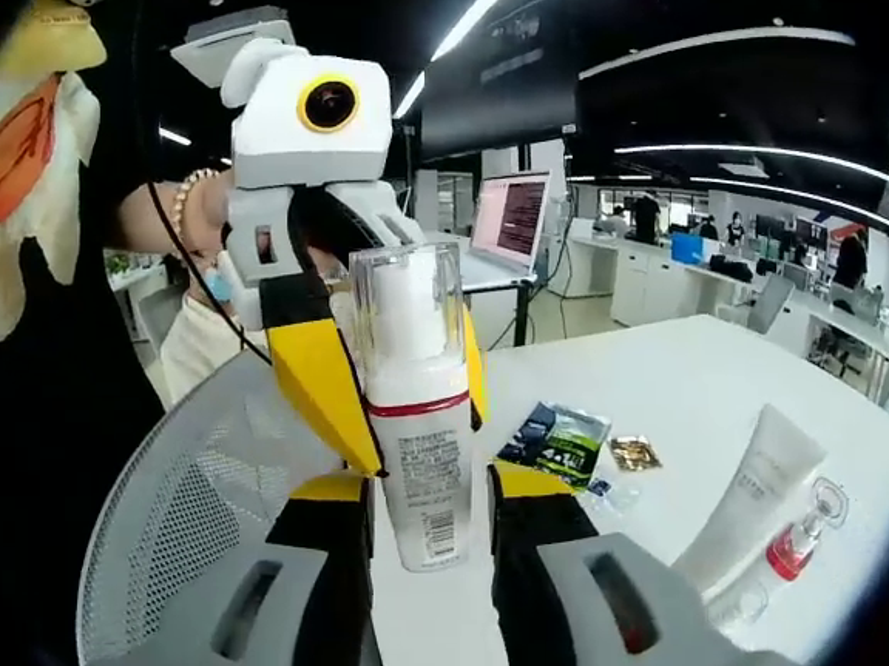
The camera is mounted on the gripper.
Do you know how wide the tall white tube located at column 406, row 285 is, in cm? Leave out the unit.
2.8

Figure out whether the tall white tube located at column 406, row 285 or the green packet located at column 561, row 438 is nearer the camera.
tall white tube

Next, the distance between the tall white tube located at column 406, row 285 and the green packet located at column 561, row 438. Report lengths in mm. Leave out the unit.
385

